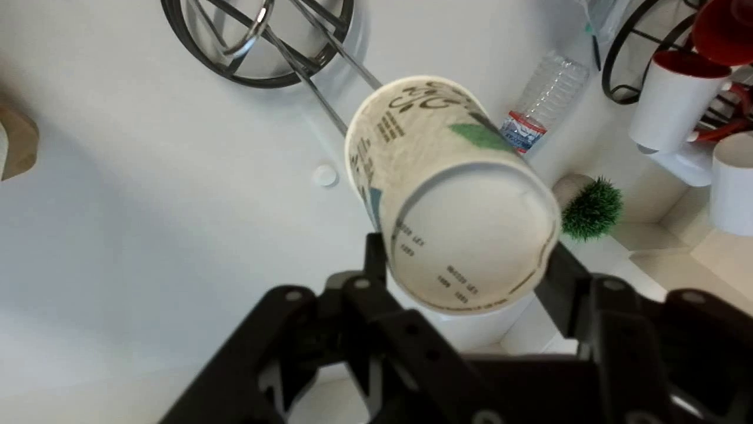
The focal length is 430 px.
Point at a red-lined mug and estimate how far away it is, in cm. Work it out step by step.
Location: (686, 80)
Endpoints: (682, 144), (709, 60)
Size in pixels = √((709 − 682)² + (144 − 60)²) = 88 px
Actual size ≈ 10.8 cm
Depth = focal length × actual size / size in pixels = 430 × 10.8 / 88 = 52.8 cm
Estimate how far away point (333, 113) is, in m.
0.493
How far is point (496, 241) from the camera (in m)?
0.154
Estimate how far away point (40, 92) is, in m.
0.372
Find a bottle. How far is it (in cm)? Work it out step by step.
Location: (560, 75)
Endpoints: (524, 90), (562, 115)
Size in pixels = √((562 − 524)² + (115 − 90)²) = 45 px
Actual size ≈ 6.3 cm
Depth = focal length × actual size / size in pixels = 430 × 6.3 / 45 = 60.2 cm
